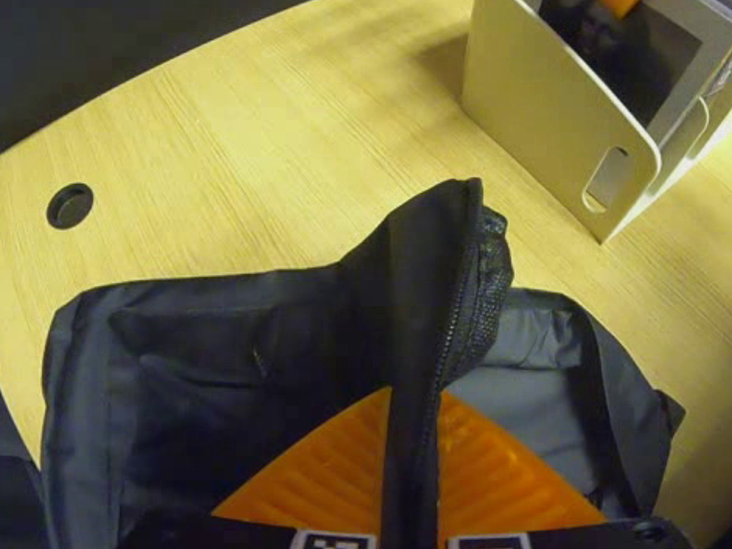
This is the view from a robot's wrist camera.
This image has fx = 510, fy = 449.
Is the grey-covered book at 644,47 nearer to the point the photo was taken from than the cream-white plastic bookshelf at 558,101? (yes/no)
yes
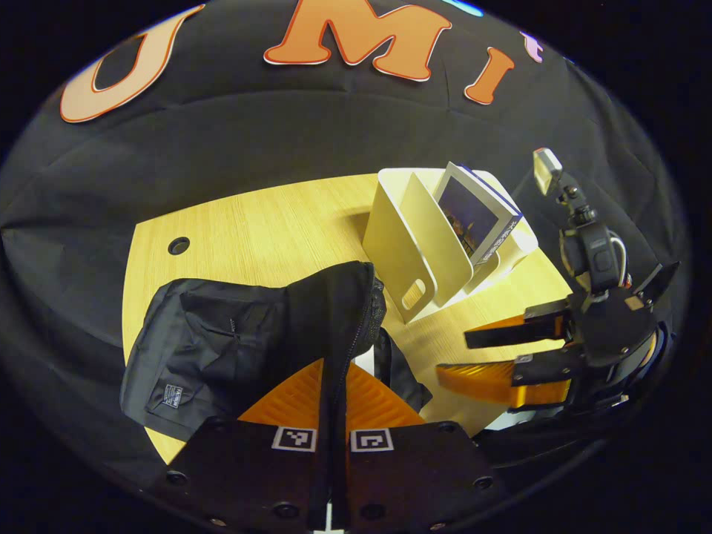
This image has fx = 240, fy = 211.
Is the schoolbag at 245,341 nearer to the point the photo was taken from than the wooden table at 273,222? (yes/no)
yes
